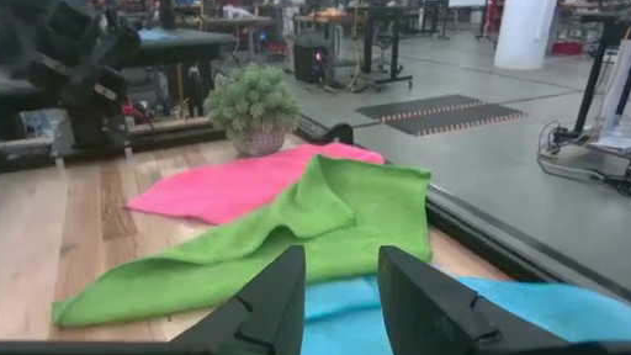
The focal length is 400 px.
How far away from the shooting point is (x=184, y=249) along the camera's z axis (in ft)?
1.332

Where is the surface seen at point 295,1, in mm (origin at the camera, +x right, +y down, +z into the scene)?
(-239, -2018, 4668)

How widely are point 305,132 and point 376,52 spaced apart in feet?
15.097

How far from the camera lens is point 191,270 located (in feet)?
1.254

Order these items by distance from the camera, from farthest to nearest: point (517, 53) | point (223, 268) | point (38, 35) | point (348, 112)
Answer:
point (517, 53)
point (348, 112)
point (38, 35)
point (223, 268)

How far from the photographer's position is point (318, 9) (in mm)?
4668

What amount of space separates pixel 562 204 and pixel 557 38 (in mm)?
4015

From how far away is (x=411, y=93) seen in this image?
4591 mm

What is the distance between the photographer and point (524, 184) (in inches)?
104.23

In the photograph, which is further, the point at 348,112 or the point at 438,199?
the point at 348,112

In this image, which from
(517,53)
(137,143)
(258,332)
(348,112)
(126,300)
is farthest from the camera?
(517,53)

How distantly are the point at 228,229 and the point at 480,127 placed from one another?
361.8 cm

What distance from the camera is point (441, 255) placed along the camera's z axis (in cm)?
42.3

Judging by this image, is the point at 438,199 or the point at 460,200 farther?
the point at 460,200

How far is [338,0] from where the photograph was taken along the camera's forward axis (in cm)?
467.2

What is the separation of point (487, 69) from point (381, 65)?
4.624 feet

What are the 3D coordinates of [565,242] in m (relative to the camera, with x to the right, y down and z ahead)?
(1.259, 0.328, 2.037)

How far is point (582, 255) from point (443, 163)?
3.824 ft

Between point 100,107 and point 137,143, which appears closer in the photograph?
point 100,107

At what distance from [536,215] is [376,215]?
7.101ft

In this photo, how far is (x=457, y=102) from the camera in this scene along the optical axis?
424.7 cm

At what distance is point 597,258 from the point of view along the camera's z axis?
1920 mm

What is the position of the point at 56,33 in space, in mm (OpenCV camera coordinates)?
(-324, -179, 492)
